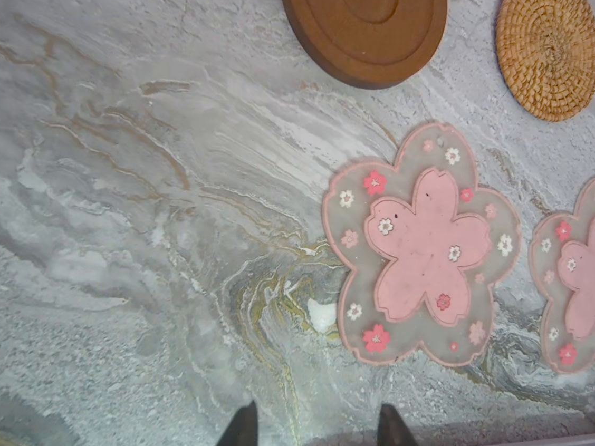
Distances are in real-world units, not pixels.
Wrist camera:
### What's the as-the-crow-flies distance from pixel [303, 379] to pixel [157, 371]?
3.2 in

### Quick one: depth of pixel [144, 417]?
7.4 in

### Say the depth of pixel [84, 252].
7.1 in

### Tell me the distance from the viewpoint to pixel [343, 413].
8.6 in

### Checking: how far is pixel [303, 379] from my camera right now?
8.3 in

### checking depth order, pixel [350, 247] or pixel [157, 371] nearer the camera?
Pixel [157, 371]

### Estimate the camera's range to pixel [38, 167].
6.9 in

